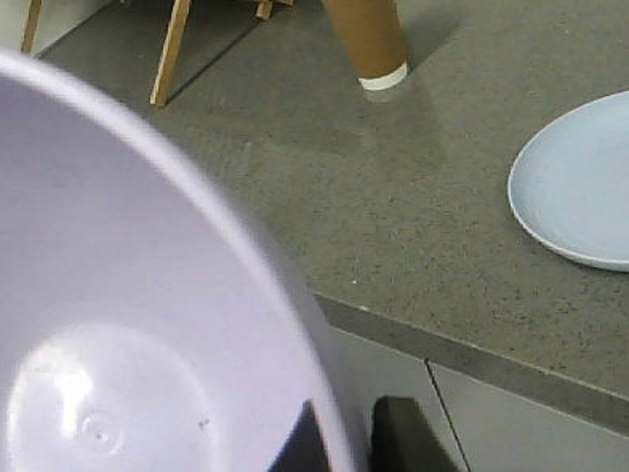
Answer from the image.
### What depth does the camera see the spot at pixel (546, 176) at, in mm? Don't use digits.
six hundred eighty-four millimetres

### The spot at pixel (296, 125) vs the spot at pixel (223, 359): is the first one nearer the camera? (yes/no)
no

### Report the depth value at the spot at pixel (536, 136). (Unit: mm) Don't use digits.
seven hundred four millimetres

